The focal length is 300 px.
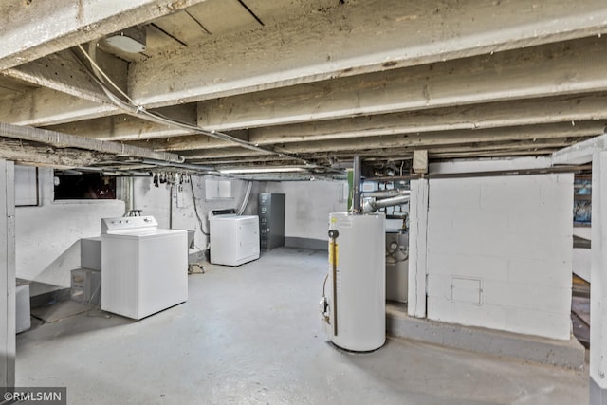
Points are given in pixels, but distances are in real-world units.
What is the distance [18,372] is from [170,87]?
2719 mm

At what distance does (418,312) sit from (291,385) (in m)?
1.45

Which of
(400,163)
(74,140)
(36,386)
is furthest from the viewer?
(400,163)

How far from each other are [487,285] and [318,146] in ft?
6.64

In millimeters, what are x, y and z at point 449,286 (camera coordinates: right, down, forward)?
(1397, 810, 2861)

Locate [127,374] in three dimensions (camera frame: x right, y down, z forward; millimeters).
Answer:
(-1368, 1334, 2318)

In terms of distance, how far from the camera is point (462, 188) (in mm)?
2789

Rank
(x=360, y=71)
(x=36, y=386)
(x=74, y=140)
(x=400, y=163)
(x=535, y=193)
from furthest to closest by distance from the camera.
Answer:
(x=400, y=163)
(x=535, y=193)
(x=36, y=386)
(x=74, y=140)
(x=360, y=71)

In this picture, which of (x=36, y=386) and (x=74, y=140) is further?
(x=36, y=386)

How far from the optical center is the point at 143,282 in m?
3.30

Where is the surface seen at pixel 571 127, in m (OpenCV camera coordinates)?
(1.51, -0.42, 1.68)

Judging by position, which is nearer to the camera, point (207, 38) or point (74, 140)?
point (207, 38)

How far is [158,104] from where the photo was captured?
1174 mm

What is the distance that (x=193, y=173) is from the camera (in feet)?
14.3

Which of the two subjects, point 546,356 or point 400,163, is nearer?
point 546,356

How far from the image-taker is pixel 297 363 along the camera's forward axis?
98.3 inches

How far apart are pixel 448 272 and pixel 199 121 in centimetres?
258

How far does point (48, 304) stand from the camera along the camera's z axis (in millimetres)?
3662

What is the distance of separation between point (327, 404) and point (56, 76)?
228cm

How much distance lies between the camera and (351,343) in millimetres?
2656

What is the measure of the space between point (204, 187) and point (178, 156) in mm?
3552

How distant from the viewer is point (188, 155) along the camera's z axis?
9.46 feet

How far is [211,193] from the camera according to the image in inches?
244
